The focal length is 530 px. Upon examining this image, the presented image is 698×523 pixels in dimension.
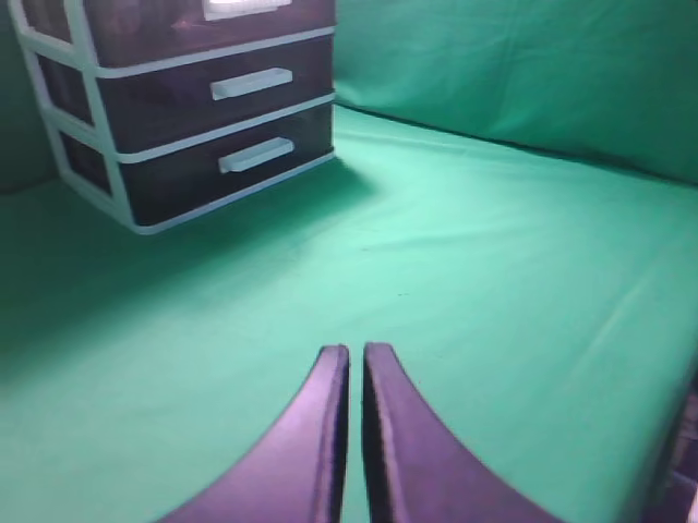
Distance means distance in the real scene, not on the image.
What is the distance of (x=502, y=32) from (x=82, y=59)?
57.3 cm

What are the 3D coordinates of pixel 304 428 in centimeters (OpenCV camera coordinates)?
(-0.7, 2.9, 8.3)

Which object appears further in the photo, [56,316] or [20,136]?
[20,136]

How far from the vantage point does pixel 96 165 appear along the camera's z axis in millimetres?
662

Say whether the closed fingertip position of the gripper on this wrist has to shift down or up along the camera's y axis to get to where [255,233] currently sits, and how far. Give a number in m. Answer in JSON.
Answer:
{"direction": "up", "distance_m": 0.044}

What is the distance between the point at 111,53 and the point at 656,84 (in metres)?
0.674

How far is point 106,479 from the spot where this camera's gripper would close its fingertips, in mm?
337

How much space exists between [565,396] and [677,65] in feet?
1.652

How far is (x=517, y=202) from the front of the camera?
730mm

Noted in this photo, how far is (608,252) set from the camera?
623 mm

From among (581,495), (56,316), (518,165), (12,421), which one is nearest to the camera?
(581,495)

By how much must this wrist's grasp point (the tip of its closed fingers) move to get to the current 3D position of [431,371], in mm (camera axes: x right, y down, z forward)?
(69, 79, 344)

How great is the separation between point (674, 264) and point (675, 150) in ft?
0.771

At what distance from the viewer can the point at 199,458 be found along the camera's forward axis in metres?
0.393

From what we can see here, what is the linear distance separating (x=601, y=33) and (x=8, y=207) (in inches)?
32.20

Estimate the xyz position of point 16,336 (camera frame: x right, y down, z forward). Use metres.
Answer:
(-0.307, 0.086, 0.500)

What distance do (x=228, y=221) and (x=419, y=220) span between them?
0.797 feet

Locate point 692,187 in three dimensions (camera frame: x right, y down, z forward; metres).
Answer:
(0.487, -0.079, 0.769)

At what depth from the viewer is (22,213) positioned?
69.2cm

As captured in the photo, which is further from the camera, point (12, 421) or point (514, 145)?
point (514, 145)

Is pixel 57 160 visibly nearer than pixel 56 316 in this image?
No

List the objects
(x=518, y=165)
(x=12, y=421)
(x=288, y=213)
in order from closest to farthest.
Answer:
(x=12, y=421), (x=288, y=213), (x=518, y=165)

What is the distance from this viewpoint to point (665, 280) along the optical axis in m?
0.578

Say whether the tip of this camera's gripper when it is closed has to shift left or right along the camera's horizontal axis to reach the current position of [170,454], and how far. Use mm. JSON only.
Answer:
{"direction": "left", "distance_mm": 133}

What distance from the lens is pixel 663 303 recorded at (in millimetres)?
544

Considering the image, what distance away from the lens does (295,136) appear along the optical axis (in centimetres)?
77.4

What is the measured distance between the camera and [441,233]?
0.658 metres
